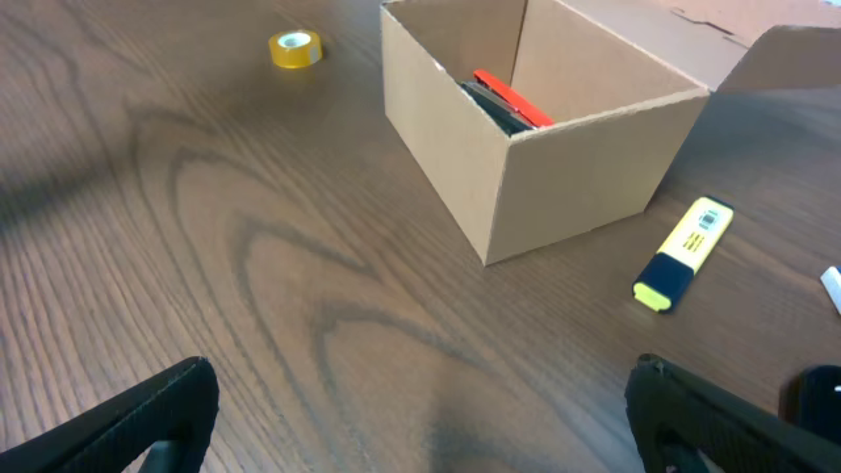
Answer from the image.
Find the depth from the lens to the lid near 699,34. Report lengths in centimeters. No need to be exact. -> The distance between the lens and the lid near 699,34 is 34 cm.
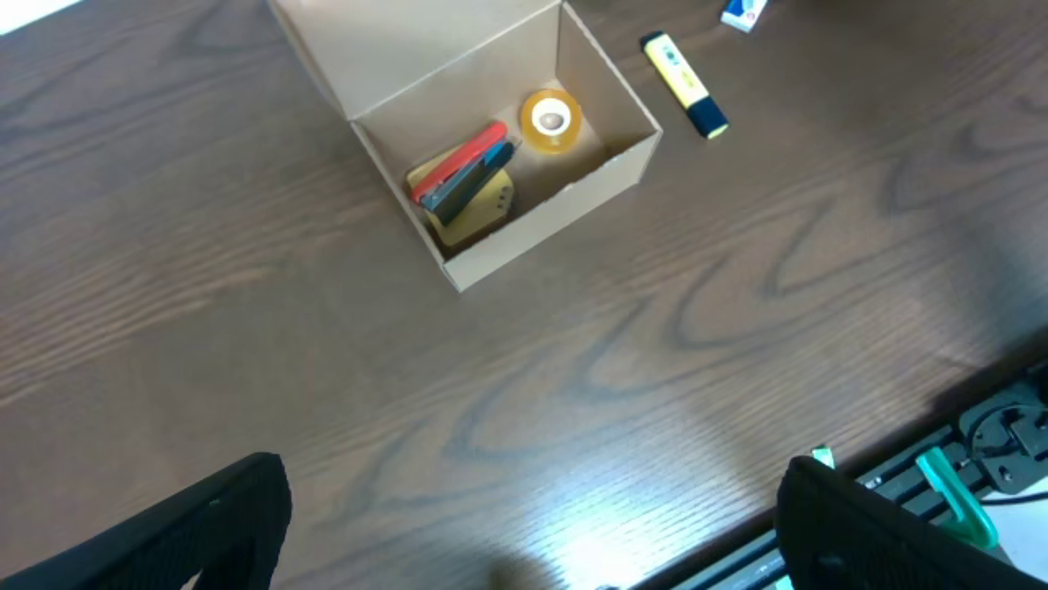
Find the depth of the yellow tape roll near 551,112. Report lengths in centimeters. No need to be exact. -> The distance between the lens and the yellow tape roll near 551,112 is 49 cm.
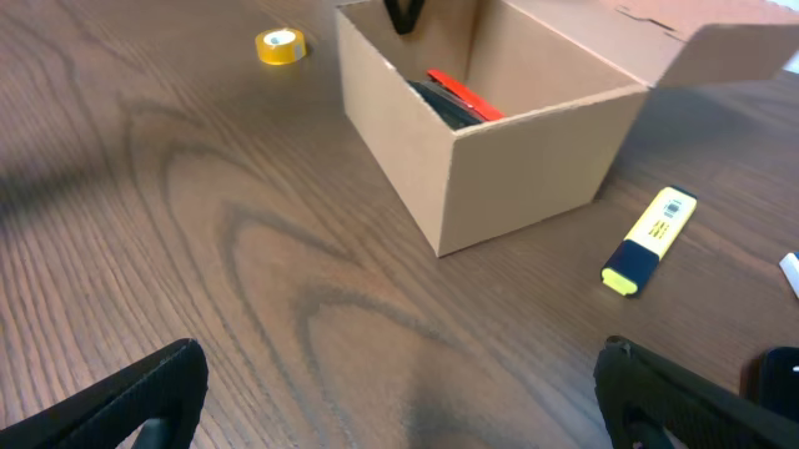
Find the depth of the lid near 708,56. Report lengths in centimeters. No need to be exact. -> The distance between the lens and the lid near 708,56 is 25 cm.
